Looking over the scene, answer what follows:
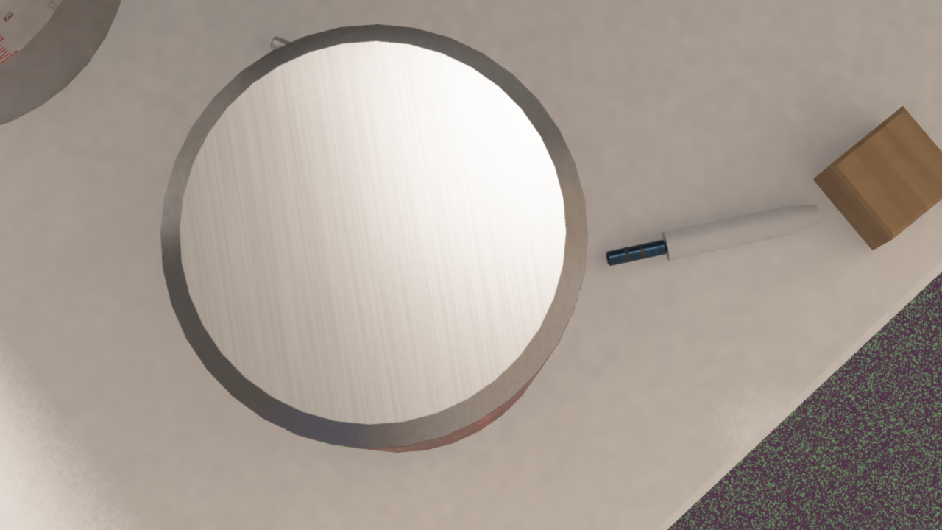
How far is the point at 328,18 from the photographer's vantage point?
41.9 cm

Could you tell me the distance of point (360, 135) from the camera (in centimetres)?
30.4

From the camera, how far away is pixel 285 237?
302 mm

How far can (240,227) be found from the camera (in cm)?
30.2

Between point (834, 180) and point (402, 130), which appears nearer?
point (402, 130)

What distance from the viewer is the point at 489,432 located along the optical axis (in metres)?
0.408

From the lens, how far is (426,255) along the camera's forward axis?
0.302 metres

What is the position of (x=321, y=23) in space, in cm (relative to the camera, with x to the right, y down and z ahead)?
(-3.5, -5.7, 41.9)

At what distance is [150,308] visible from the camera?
41.1cm

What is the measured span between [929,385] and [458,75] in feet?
3.384

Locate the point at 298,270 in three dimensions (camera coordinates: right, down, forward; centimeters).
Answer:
(-2.9, 0.1, 30.1)

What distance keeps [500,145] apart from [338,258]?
34mm

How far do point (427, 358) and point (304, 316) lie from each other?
0.022 m

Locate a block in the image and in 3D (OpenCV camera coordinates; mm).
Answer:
[885,179], at (92, -19, 392)

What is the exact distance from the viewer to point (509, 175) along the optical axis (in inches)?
11.93

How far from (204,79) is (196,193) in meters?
0.120

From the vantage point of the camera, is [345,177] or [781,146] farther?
[781,146]
